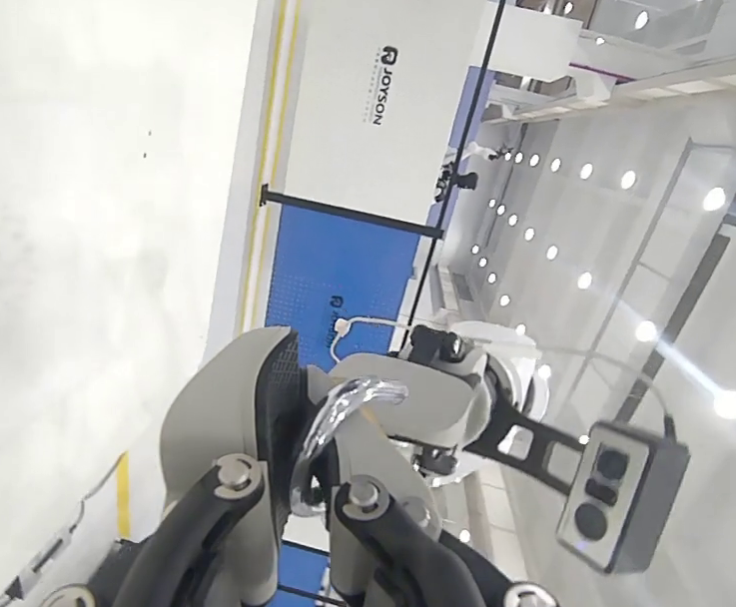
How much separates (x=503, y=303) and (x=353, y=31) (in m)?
8.803

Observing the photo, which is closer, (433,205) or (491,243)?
(433,205)

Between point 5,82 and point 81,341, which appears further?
point 81,341

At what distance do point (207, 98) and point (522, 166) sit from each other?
12.018 metres

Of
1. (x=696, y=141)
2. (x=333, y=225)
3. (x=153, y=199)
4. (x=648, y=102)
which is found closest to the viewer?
(x=153, y=199)

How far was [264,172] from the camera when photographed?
333.5 cm

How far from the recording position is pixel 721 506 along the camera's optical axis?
6.458 metres

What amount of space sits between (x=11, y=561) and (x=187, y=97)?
0.413m

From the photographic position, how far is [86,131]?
29.6cm

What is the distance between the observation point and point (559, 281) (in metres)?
10.545

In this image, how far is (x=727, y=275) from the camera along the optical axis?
8728 millimetres

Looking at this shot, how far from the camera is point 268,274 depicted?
367.6 cm

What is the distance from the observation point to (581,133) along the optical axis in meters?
11.557

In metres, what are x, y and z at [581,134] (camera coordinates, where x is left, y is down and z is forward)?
(-4.659, -3.669, 11.544)

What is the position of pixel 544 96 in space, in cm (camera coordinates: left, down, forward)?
(-374.6, -438.6, 1127.7)

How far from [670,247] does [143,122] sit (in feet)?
35.358

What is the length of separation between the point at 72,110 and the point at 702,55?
11.585 meters

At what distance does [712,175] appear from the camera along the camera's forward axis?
940.3cm

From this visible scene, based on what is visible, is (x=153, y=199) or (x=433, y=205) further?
(x=433, y=205)

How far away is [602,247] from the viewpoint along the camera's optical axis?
10289mm

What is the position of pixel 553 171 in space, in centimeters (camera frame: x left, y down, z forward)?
(-410.1, -289.8, 1158.8)

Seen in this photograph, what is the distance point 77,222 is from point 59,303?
0.180ft

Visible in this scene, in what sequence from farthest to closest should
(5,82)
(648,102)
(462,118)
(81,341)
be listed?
1. (648,102)
2. (462,118)
3. (81,341)
4. (5,82)
